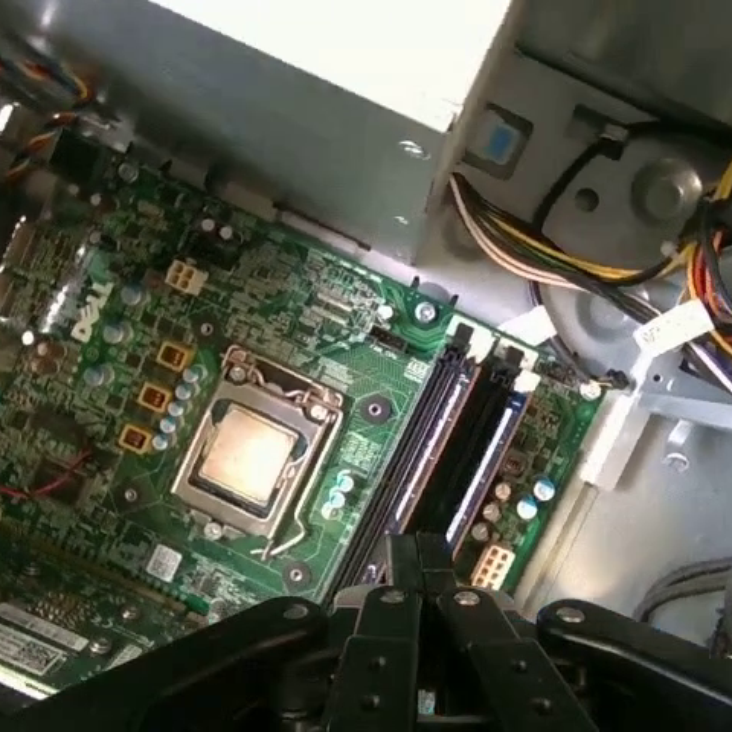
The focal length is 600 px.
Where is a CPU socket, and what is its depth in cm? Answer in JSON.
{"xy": [270, 423], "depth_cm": 23.9}
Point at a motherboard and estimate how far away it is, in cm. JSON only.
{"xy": [226, 404], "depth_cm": 23.9}
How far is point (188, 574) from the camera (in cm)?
24.7
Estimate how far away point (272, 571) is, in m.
0.245
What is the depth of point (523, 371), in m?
0.220
